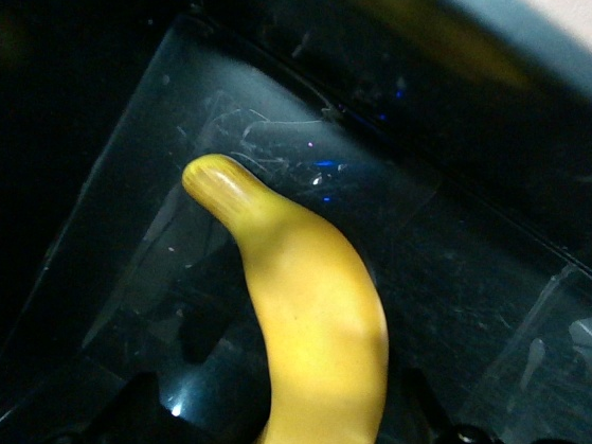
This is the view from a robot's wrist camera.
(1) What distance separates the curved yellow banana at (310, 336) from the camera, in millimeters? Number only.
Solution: 116
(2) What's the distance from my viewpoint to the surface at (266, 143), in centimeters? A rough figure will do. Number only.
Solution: 14
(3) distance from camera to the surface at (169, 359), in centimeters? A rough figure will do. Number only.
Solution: 16
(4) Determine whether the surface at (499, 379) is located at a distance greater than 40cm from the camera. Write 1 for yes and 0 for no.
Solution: 0
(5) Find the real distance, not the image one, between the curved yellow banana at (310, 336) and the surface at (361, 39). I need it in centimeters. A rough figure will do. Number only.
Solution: 8
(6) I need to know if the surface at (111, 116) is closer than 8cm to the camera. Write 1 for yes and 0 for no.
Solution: 0
